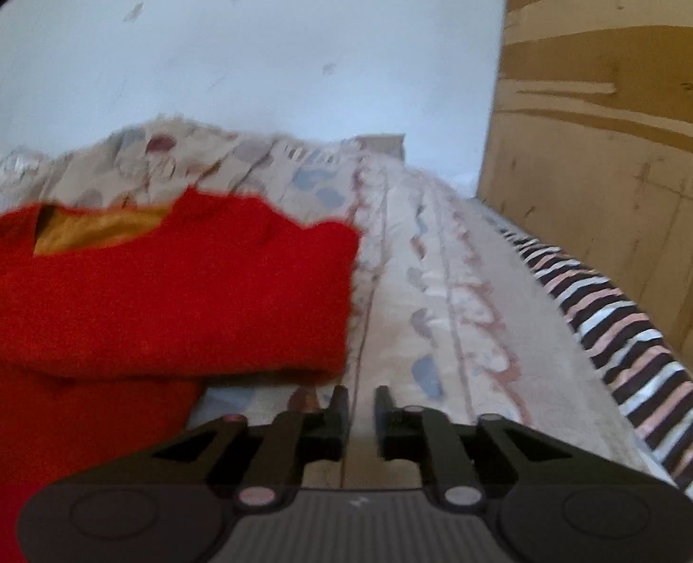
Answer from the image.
Next: the point at (x=134, y=414) or the point at (x=505, y=288), which is closer to the camera? Answer in a sentence.
=> In the comparison between the point at (x=134, y=414) and the point at (x=505, y=288), the closer to the camera is the point at (x=134, y=414).
what depth is the light wooden panel at (x=617, y=137) at
Answer in a sentence.
=> Relative to the camera, the light wooden panel at (x=617, y=137) sits at a depth of 54.2 cm.
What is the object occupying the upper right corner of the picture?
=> It is a light brown wooden panel.
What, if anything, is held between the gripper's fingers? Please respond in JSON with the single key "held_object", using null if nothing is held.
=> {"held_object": null}
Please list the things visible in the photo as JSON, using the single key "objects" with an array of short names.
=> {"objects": ["red garment", "patterned sheet", "striped cloth", "wooden panel", "pale wall", "black gripper"]}
The point at (x=432, y=125) is how far from the point at (x=134, y=414)? Answer in a sentence.
=> The point at (x=432, y=125) lies at a distance from the point at (x=134, y=414) of about 128.8 cm.
